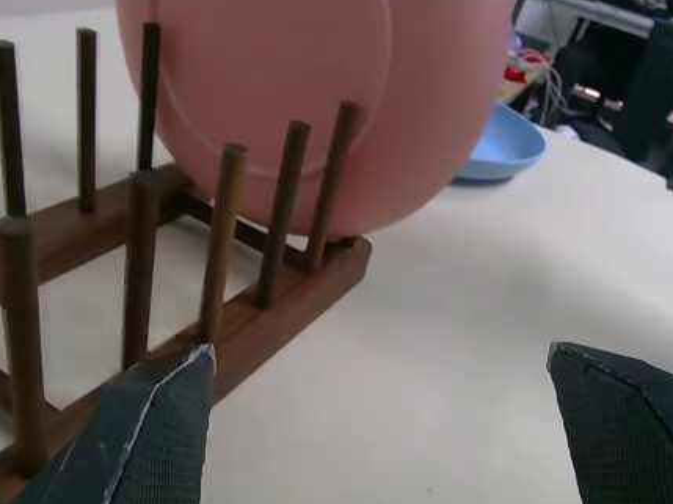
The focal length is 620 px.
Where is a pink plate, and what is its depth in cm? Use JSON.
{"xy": [286, 25], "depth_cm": 24.6}
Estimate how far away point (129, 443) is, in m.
0.07
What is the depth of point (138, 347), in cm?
18.5
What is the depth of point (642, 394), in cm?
7.6
